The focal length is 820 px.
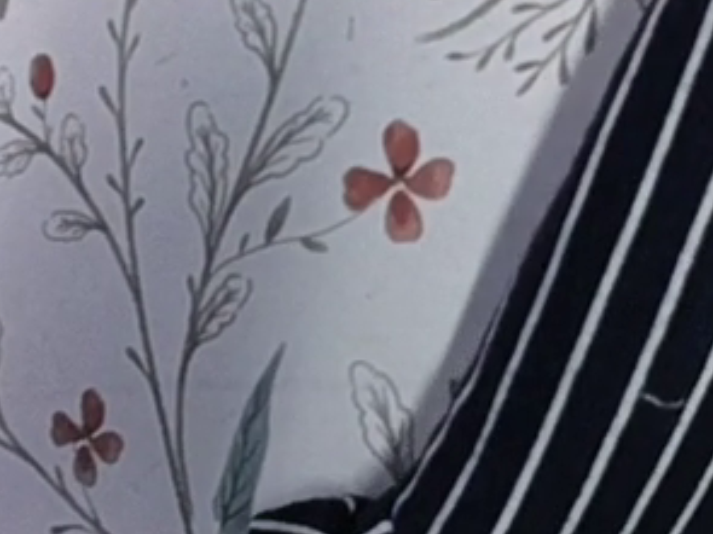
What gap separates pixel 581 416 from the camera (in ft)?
0.306

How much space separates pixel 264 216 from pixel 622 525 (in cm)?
6.0

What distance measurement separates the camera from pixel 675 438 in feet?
0.290

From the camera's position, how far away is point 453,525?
99mm

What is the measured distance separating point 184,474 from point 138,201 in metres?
0.040

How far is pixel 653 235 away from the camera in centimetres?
9.1

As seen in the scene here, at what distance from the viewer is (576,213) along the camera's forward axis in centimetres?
9.5

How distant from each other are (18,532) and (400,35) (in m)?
0.100

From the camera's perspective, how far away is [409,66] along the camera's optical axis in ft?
0.337

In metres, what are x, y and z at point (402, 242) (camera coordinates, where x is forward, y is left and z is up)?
(0.103, -0.006, 0.003)

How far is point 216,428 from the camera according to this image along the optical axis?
112 millimetres

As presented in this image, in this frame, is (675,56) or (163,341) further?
(163,341)

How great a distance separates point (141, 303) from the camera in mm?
117

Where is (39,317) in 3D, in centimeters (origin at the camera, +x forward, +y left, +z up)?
(12.5, 5.0, -0.8)

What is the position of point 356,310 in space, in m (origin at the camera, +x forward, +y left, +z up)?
(0.105, 0.000, -0.006)

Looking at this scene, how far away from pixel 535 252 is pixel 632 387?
0.020m

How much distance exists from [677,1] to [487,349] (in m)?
0.048

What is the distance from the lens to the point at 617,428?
0.300 feet

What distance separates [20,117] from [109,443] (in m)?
0.055

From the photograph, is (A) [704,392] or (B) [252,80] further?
(B) [252,80]

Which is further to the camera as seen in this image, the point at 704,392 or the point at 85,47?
the point at 85,47
